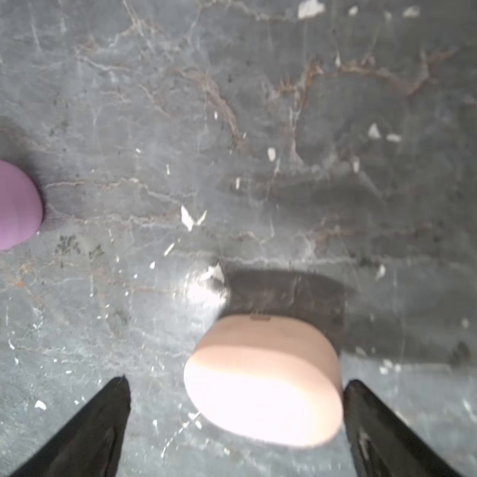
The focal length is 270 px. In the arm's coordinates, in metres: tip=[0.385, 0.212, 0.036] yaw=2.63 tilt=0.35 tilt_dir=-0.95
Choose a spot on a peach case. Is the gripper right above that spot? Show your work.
Peach case: at (264, 380)
Spot straight below the gripper: (241, 391)
Offset right in the image ≈ 0.009 m
Offset up in the image ≈ 0.010 m
Image right, in the arm's axes = (cos(yaw), sin(yaw)) = (cos(2.63), sin(2.63)) = (-0.872, 0.490)
Image up, in the arm's axes = (-sin(yaw), cos(yaw)) = (-0.490, -0.872)
Move = offset right × image right + offset up × image up = 0.009 × (-0.872, 0.490) + 0.010 × (-0.490, -0.872) = (-0.013, -0.004) m
Goal = tip + move = (0.385, 0.212) + (-0.013, -0.004) = (0.372, 0.208) m
Length of the move = √((-0.013)² + (-0.004)²) = 0.014 m
Lined up (within 0.02 m)? 0.014 < 0.02, so yes
